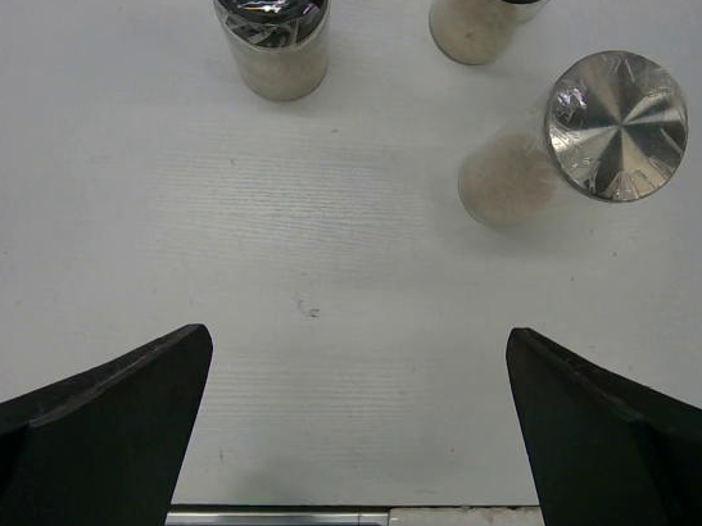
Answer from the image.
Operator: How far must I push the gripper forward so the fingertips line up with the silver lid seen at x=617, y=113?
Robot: 4.4 inches
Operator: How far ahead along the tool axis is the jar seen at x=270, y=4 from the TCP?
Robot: 6.8 inches
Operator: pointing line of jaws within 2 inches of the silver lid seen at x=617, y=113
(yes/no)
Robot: no
